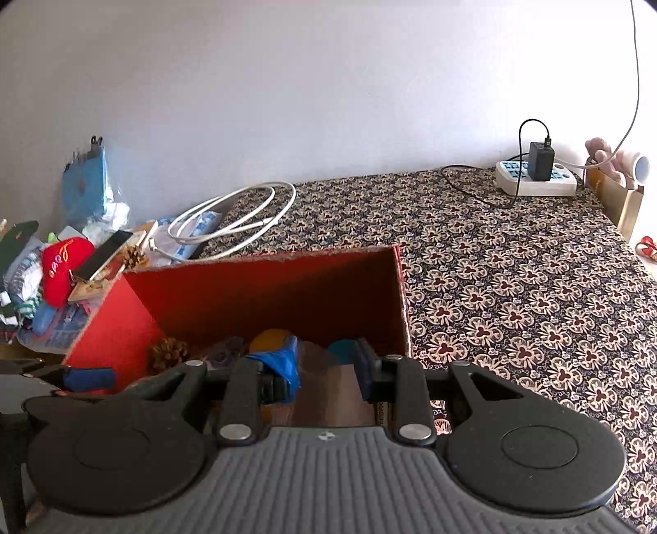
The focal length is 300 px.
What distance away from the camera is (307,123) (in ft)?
1.911

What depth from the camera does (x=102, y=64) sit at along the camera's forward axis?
48.1cm

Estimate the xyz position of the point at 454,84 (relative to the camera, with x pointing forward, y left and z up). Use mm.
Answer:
(488, -248, 362)

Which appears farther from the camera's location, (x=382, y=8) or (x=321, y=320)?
(x=382, y=8)

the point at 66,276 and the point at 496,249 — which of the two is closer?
the point at 496,249

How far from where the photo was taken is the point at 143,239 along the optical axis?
0.607 metres

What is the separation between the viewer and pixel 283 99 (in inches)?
21.77

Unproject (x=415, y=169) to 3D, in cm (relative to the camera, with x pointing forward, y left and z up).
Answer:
(61.6, -18.7, 21.3)

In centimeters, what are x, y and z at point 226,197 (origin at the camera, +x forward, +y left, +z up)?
(67.9, 23.7, 16.7)

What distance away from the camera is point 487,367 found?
0.266 m

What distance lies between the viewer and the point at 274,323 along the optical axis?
30.4cm

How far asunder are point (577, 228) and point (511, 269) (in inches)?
7.27

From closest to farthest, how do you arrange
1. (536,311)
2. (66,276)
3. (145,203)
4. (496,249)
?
1. (536,311)
2. (496,249)
3. (66,276)
4. (145,203)

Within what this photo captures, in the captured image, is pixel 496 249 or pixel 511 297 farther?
pixel 496 249

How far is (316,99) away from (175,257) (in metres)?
0.410

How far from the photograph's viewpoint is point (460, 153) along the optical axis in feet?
1.894

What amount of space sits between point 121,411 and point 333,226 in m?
0.463

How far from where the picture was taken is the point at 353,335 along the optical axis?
1.000 feet

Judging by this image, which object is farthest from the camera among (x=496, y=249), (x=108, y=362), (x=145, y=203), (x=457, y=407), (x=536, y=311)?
(x=145, y=203)

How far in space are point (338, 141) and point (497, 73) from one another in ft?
1.211

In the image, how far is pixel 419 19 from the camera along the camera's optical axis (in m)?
0.414

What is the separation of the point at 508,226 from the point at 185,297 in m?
0.460

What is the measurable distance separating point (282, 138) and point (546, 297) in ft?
1.856
